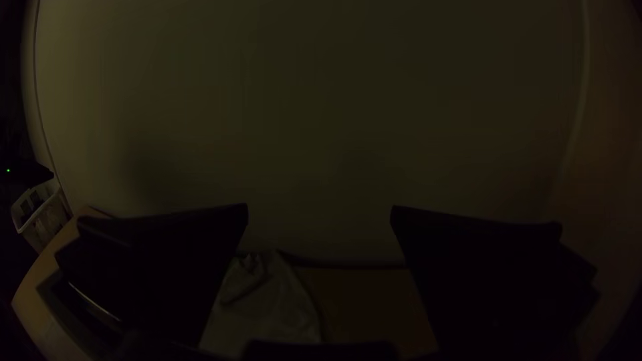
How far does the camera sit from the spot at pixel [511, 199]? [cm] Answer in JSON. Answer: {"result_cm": 37.1}
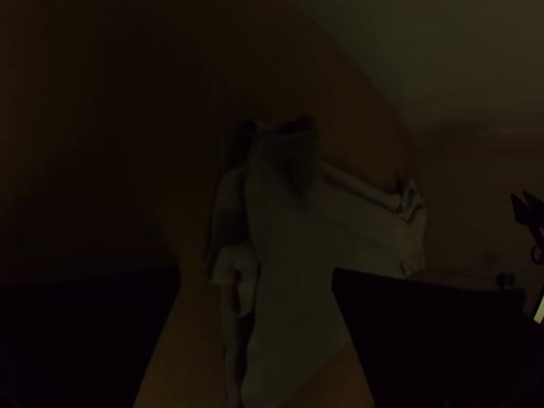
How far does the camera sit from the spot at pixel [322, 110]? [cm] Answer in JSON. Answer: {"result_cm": 24.2}
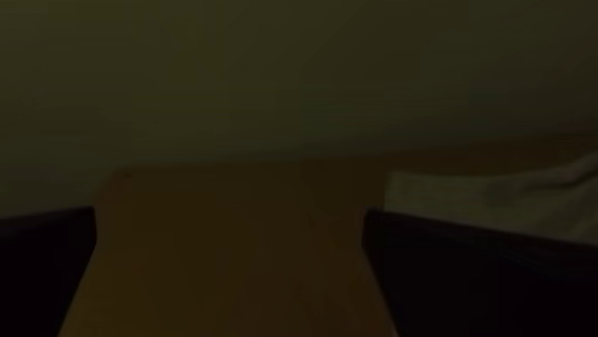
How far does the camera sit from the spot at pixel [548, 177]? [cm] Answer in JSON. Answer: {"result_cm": 44.3}
